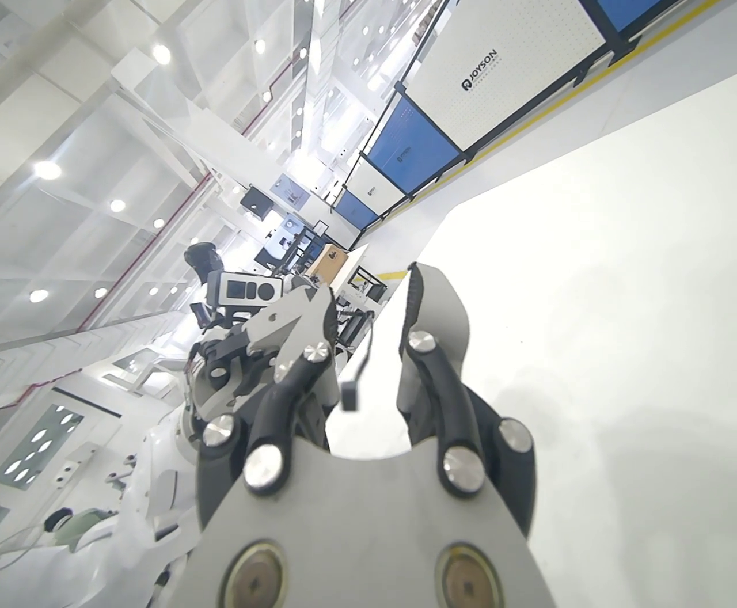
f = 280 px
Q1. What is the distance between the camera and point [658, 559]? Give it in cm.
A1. Close to 12.6 cm.

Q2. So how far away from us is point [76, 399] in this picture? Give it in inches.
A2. Point [76, 399] sits about 164.6 in away.

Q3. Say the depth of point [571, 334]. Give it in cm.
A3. About 23.0 cm.

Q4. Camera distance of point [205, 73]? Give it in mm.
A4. Depth: 3583 mm.

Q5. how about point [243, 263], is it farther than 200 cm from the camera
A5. yep

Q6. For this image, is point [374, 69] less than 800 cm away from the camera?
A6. yep

